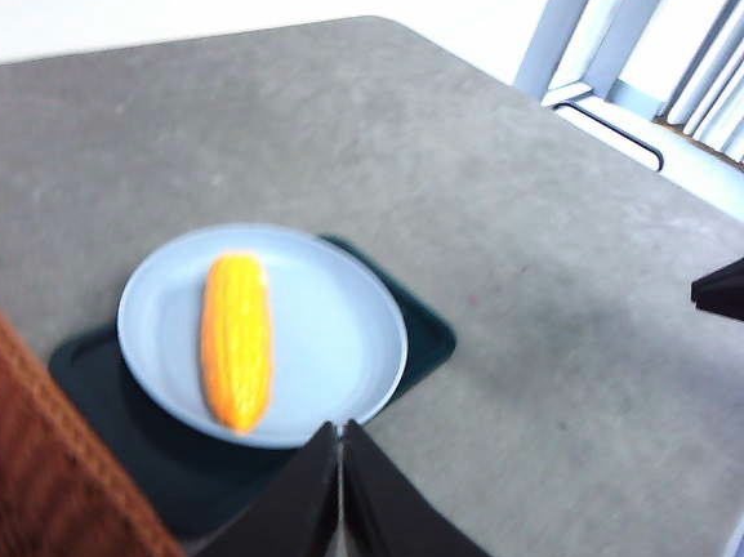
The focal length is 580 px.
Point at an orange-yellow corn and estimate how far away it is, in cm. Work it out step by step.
Position in the image: (237, 338)
Endpoints: (200, 344), (272, 344)
Apparent span = 272 − 200 = 72 px
True span ≈ 4.7 cm
Distance = focal length × true span ÷ apparent span = 580 × 4.7 ÷ 72 = 37.9 cm
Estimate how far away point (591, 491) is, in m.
0.410
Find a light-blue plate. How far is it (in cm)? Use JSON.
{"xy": [333, 333], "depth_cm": 45.4}
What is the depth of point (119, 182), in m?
0.534
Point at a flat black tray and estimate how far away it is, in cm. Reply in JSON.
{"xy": [112, 400], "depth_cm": 37.1}
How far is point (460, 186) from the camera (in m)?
0.672
